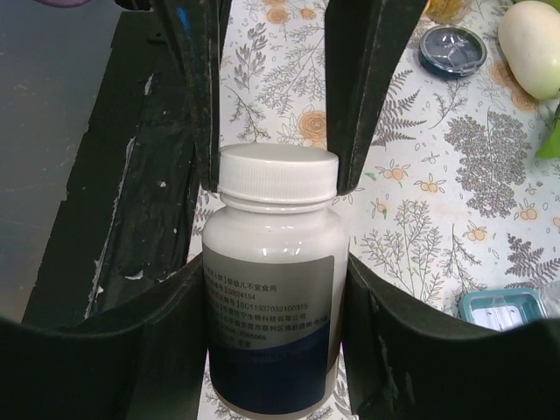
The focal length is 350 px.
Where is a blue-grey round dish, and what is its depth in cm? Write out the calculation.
Location: (451, 50)
Opposite edges: (419, 52), (486, 52)
Size in pixels = 486 − 419 = 67 px
True size ≈ 7.5 cm
Distance = focal length × true size ÷ size in pixels = 350 × 7.5 ÷ 67 = 39.2 cm
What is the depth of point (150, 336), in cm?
7.1
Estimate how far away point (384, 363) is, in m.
0.080
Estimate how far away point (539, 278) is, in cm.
30.4
